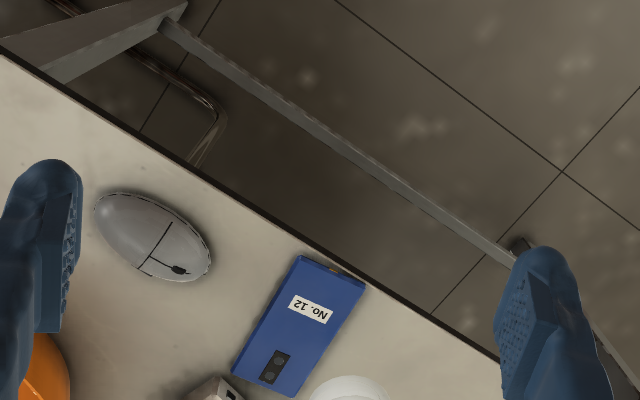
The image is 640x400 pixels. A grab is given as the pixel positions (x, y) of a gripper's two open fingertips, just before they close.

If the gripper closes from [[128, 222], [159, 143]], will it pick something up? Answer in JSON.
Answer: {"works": false, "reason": "finger_hits_object"}

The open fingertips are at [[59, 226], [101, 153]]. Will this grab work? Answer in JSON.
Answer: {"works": false, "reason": "misses"}

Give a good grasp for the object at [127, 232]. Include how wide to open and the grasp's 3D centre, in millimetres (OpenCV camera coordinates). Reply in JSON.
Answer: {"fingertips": [[132, 267], [176, 199]], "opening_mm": 81, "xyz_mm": [-146, 30, 518]}

